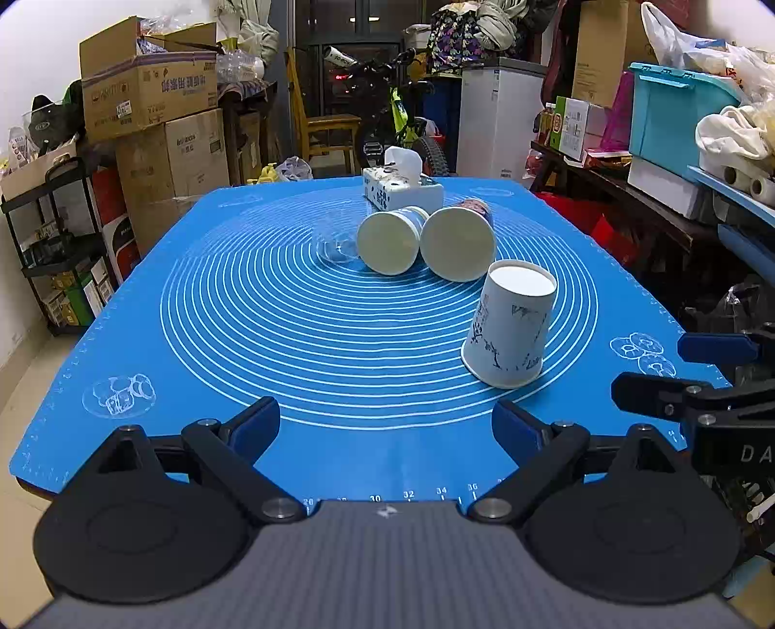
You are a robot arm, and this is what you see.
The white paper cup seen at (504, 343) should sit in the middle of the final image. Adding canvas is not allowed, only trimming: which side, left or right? Left
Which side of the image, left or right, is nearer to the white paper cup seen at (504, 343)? Right
